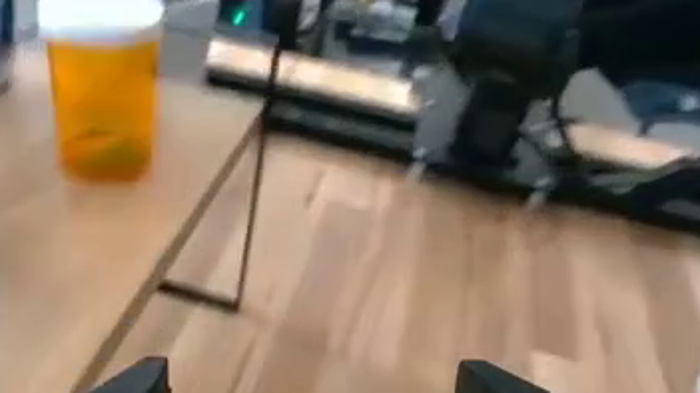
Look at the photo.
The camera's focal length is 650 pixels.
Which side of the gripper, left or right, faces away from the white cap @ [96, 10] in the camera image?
Right.

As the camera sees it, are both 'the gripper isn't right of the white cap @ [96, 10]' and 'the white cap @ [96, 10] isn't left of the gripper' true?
No.

